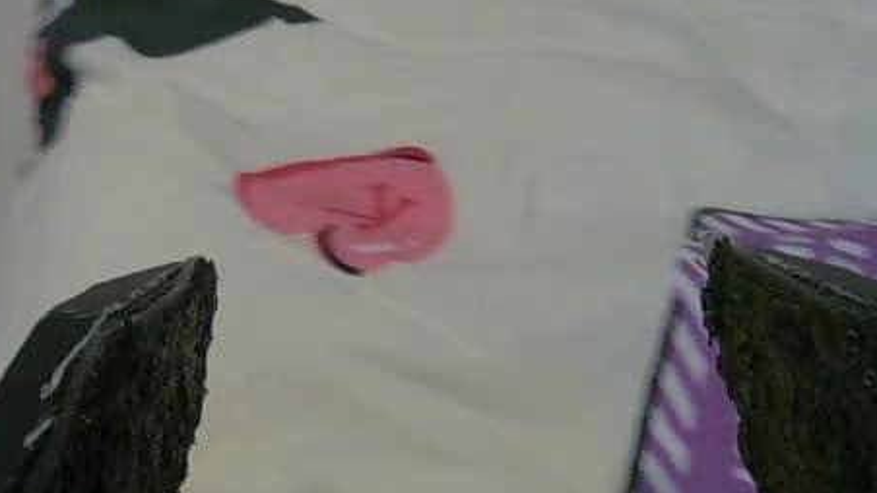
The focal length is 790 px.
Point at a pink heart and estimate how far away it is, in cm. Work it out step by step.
Pixel: (352, 206)
Endpoints: (266, 227), (453, 200)
Span in pixels = sqrt((453 - 266)^2 + (227 - 200)^2) = 189 px
True span ≈ 6.4 cm
Depth = focal length * true span / span in pixels = 790 * 6.4 / 189 = 26.8 cm
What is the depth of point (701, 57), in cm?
29.6
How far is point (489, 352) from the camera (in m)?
0.233
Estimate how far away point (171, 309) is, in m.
0.092
